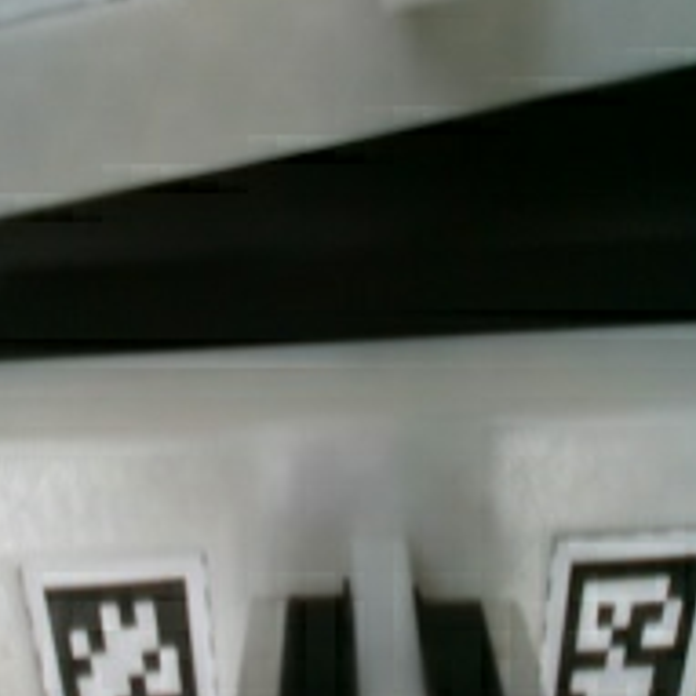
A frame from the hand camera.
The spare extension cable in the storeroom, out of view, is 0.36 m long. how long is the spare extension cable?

The spare extension cable is 0.36 m long.

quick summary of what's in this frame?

A blurry close-up of pale grey surfaces with a wide black band across them, and two black-and-white square tags and dark gripper pads along the bottom.

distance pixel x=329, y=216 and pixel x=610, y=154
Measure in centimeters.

4.0

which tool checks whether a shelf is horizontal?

A spirit level

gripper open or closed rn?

Nearly closed, with a pale strip between the pads

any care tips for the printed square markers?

Keep them clean, flat and uncovered so a camera can still read them.

